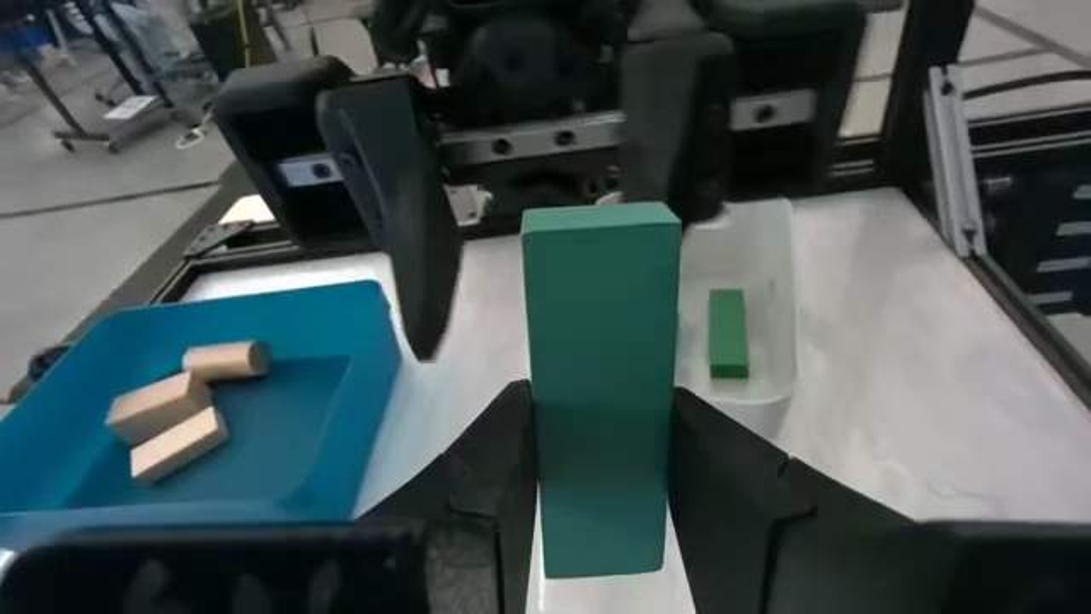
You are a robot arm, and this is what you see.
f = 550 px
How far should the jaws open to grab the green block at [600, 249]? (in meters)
0.025 m
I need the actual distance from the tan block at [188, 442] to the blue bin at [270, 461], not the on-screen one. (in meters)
0.063 m
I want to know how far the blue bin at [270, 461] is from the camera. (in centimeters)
39.3 cm
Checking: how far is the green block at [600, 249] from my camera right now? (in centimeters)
8.6 cm
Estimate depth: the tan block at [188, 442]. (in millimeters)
397 mm
